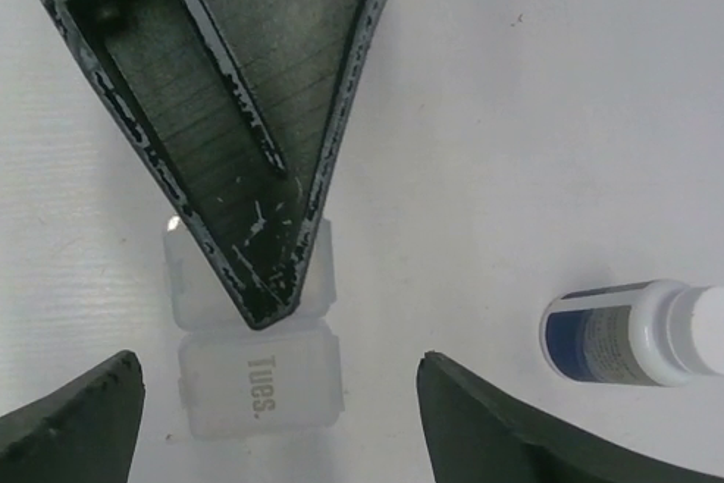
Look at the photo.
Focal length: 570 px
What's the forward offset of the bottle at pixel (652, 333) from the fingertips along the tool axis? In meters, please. 0.067 m.
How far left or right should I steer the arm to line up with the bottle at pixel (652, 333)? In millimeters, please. Right: 164 mm.
